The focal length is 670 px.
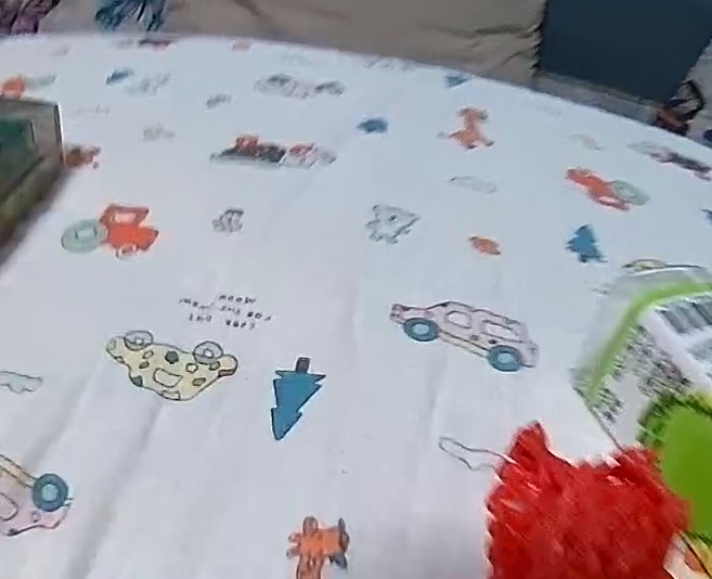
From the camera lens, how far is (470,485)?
19.2 cm

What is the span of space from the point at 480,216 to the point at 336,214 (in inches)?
2.60

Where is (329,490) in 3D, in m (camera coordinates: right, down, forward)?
(-0.009, 0.057, 0.188)

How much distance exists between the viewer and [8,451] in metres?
0.194

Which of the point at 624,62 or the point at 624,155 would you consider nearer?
the point at 624,155

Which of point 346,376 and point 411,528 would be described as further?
point 346,376

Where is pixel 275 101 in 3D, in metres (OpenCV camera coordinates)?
(-0.050, -0.110, 0.378)

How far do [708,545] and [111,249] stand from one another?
250mm

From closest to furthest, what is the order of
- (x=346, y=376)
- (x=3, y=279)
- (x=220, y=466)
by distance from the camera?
(x=220, y=466)
(x=346, y=376)
(x=3, y=279)

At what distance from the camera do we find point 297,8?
0.947m

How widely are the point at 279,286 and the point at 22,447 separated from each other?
4.35 inches

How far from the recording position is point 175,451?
197 millimetres

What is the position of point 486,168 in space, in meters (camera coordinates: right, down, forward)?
(0.064, -0.064, 0.340)

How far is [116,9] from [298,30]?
1.122ft

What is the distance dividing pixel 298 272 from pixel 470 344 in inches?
2.88

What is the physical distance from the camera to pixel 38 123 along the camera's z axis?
11.13 inches

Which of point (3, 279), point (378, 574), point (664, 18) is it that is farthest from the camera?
point (664, 18)

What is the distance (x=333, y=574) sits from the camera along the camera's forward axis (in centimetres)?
16.8

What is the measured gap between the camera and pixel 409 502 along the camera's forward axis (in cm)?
18.6

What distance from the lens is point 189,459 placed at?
19.5 cm

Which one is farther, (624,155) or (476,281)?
(624,155)

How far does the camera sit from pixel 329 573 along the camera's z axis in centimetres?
16.8

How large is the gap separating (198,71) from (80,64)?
93 millimetres
